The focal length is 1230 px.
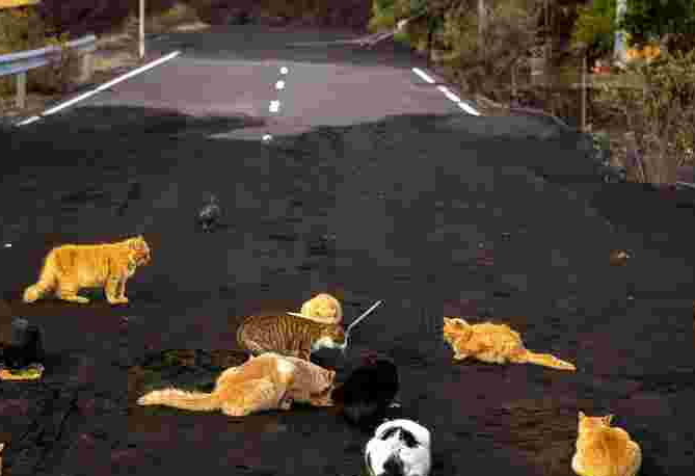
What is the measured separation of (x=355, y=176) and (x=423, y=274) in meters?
4.99

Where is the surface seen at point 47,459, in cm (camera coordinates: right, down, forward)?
(-136, 101, 549)

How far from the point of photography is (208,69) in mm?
31583

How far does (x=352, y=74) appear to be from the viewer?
103 feet

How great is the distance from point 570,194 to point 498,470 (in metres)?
8.18

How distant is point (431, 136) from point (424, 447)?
13.1 meters

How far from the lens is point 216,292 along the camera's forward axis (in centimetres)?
865

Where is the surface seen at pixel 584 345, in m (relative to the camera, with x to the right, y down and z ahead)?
(1.45, 0.66, 7.59)

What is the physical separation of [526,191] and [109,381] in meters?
7.71

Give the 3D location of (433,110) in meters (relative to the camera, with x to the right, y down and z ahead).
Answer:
(1.54, -2.28, 22.06)

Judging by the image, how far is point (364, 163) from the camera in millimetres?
15310

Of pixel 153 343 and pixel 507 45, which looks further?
pixel 507 45

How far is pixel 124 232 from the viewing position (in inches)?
419

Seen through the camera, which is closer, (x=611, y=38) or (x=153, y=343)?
(x=153, y=343)

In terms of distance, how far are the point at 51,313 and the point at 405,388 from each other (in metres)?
2.64

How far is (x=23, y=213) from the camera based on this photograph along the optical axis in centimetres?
1149

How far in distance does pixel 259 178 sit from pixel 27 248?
4.40 meters

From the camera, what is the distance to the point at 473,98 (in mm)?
24801

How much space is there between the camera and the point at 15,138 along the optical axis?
1681 centimetres

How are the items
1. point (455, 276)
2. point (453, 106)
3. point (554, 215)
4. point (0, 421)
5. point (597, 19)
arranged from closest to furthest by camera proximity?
point (0, 421)
point (455, 276)
point (554, 215)
point (453, 106)
point (597, 19)

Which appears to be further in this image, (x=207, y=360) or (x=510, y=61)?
(x=510, y=61)

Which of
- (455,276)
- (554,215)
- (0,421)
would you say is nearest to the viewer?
(0,421)

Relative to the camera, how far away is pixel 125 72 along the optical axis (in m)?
30.0
